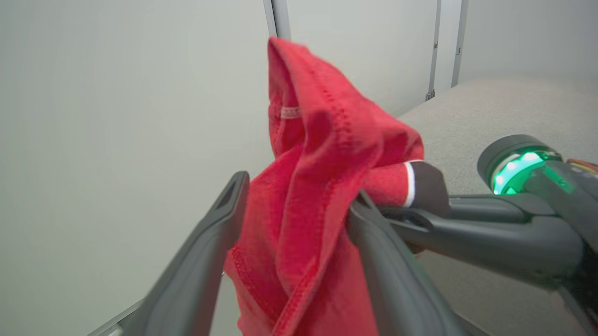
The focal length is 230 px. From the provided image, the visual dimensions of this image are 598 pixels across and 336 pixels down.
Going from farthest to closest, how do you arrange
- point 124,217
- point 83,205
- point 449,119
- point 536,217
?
point 449,119 > point 124,217 > point 83,205 > point 536,217

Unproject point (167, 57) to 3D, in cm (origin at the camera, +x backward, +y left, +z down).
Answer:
(-50.4, 29.9, -23.4)

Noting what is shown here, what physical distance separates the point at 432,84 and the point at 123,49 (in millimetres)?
1567

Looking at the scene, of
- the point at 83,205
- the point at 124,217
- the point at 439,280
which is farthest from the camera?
the point at 124,217

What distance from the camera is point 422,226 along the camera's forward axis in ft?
0.311

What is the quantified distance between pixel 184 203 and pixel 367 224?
0.655 meters

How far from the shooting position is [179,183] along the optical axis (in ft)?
1.972

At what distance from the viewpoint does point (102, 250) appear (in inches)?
20.60

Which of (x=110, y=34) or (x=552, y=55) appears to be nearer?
(x=110, y=34)

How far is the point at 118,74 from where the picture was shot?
1.497ft

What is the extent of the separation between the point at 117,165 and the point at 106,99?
14.5 cm

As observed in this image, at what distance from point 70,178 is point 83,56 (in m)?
0.248

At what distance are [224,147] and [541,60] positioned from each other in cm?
139.4

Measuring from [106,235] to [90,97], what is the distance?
0.317 meters

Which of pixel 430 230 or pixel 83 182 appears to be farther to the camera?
pixel 83 182

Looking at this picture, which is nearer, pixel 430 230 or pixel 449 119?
pixel 430 230

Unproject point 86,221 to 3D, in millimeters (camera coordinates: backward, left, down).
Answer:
(-488, 479, 135)

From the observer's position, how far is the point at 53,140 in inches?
16.44

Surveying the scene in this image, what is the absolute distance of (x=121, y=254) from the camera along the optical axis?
0.553 m

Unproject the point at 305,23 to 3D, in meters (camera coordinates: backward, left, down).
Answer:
(-0.707, -0.015, -0.432)

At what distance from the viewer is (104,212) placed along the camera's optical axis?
507 mm

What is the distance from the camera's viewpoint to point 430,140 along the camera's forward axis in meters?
0.538

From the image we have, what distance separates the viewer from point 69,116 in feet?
1.392
